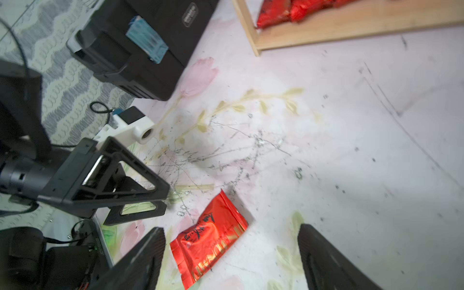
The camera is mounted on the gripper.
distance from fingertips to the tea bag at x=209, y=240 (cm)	12
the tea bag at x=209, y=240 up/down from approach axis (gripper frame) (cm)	10 down
